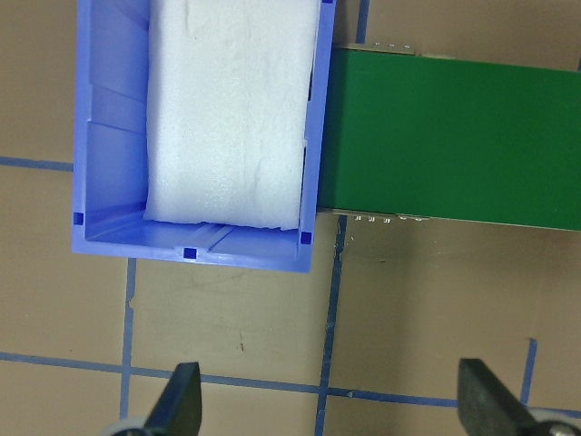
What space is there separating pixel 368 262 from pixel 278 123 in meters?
0.19

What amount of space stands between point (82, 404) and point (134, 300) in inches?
6.08

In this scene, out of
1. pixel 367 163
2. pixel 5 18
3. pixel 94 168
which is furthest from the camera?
pixel 5 18

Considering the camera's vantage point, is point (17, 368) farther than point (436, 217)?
Yes

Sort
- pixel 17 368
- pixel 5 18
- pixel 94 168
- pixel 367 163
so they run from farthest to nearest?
pixel 17 368, pixel 5 18, pixel 367 163, pixel 94 168

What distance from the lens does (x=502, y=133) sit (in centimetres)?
41.4

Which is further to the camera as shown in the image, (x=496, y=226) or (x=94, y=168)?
(x=496, y=226)

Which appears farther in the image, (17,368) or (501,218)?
(17,368)

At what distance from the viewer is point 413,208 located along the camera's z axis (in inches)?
16.49

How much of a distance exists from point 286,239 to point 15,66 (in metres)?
0.36

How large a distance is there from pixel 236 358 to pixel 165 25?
383 millimetres

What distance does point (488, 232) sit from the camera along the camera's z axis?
490 mm

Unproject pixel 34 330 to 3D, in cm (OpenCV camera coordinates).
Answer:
(-32.2, 13.8, 51.8)

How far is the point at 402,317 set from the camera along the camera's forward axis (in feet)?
1.66

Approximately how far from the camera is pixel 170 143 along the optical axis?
0.45 meters

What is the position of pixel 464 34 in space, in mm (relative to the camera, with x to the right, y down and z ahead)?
(181, -199, 460)

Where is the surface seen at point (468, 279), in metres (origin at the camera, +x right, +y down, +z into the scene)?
(0.201, 0.072, 0.498)

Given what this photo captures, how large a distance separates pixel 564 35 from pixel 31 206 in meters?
0.63

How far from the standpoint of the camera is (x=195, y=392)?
142 mm

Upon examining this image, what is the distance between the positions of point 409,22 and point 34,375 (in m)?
0.61

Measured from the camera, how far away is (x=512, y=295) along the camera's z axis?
0.50 m

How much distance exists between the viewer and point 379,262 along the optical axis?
19.59 inches

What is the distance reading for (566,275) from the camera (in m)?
0.50
